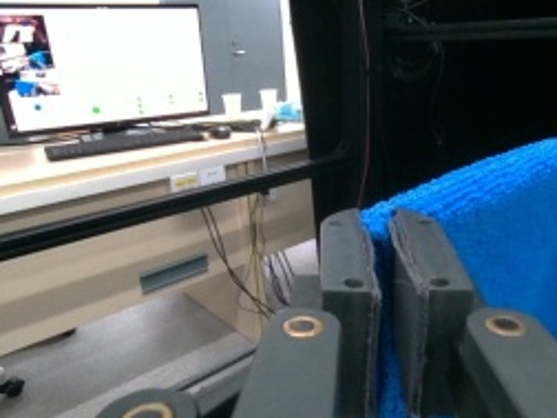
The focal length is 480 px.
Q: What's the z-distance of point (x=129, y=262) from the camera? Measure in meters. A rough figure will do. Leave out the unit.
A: 1.4
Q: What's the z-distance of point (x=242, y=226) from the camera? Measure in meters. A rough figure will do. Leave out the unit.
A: 1.6
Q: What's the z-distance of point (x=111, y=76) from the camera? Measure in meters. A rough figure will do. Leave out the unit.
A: 1.6
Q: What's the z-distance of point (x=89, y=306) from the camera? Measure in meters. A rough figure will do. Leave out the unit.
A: 1.3
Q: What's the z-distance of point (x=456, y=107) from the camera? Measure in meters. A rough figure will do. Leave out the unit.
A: 1.2
